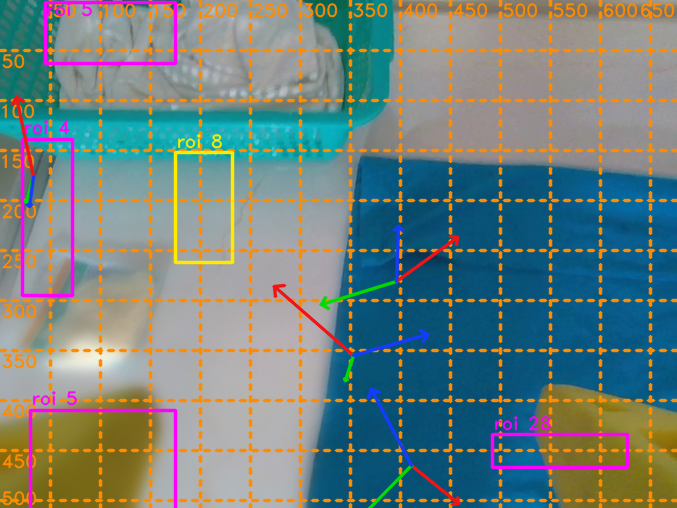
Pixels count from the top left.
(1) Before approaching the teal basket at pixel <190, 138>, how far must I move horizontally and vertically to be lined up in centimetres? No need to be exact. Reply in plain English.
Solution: About 13 cm left and 1 cm up.
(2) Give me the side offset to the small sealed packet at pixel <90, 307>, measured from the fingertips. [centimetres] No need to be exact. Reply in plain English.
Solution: It comes to 21 cm left.
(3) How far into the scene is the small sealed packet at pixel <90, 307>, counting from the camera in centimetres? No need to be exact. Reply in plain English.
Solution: About 35 cm from the camera.
